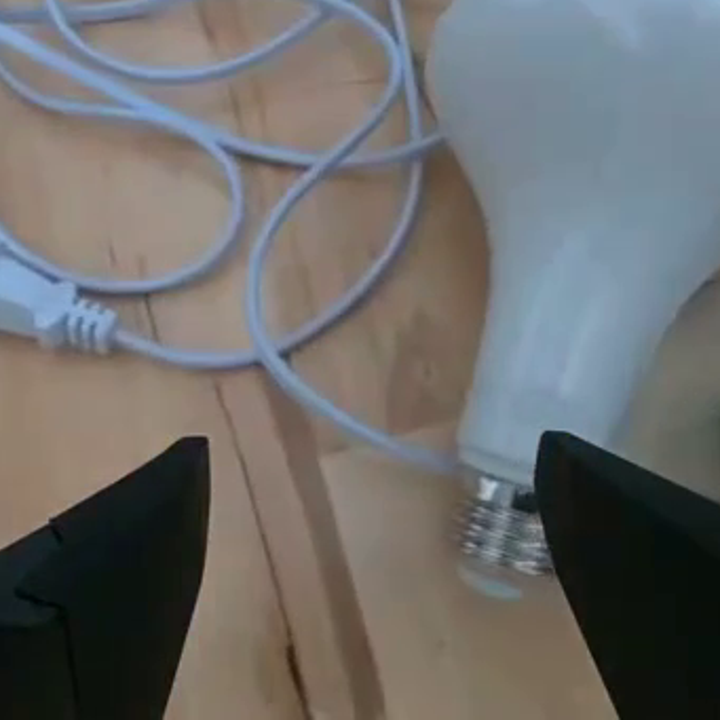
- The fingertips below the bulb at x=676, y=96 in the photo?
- Yes.
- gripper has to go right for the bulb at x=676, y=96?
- yes
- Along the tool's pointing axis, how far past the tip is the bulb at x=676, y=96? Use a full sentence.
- Measured along the approach axis, the fingertips are short of the bulb at x=676, y=96 by 0.030 metres.
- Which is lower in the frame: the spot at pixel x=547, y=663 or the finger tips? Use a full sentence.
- The spot at pixel x=547, y=663 is lower in the frame.
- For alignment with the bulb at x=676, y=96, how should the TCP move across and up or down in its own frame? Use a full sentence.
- The sideways and vertical offset from the gripper's axis to the bulb at x=676, y=96 is 0.052 metres right and 0.056 metres up.
